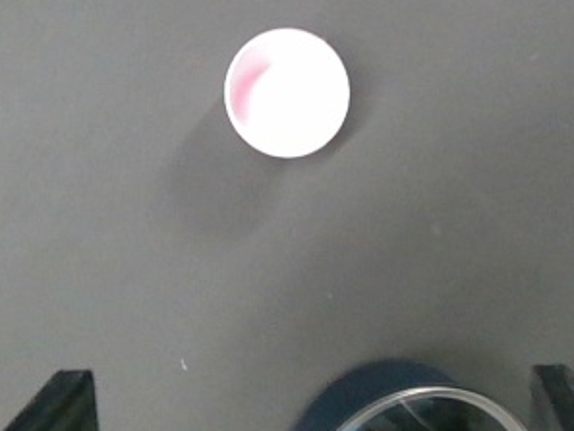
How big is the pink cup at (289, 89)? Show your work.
Physical size ≈ 8.6 cm
Edge pixels: (241, 139), (331, 48)
Apparent size = √((331 − 241)² + (139 − 48)²) = 128 px
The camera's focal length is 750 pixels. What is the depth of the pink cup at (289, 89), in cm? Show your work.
Depth = focal length × physical size ÷ apparent size = 750 × 8.6 ÷ 128 = 50.4 cm
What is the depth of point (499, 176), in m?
0.577
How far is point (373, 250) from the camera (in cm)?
54.8
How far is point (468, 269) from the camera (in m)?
0.568
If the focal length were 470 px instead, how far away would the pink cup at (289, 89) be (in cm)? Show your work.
Depth = focal length × physical size ÷ apparent size = 470 × 8.6 ÷ 128 = 31.6 cm
